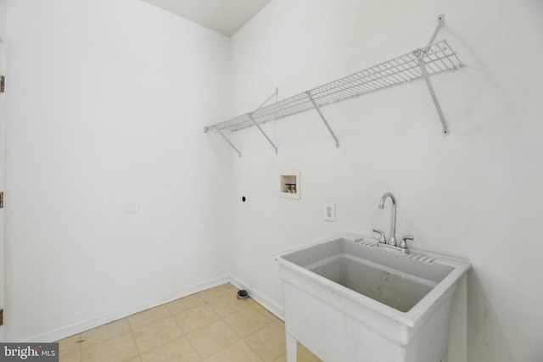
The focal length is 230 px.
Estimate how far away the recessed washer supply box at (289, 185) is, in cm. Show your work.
Opposite edges: (290, 171), (290, 198)
Actual span: about 23.2 cm
Span in pixels = 198 - 171 = 27 px
Distance = focal length * actual span / span in pixels = 230 * 23.2 / 27 = 197.6 cm
